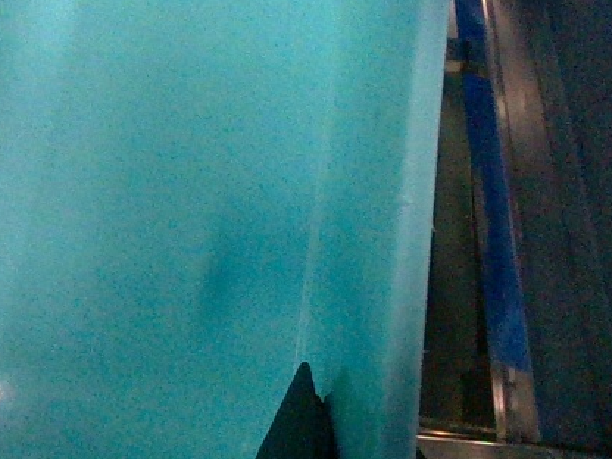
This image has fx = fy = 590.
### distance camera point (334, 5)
0.179 meters

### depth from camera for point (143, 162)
0.167 meters

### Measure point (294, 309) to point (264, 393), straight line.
0.023 meters

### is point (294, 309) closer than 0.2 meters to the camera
yep

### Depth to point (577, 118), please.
0.291 meters

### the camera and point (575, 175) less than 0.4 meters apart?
yep

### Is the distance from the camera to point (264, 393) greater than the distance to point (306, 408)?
yep

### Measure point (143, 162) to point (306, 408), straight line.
0.106 meters

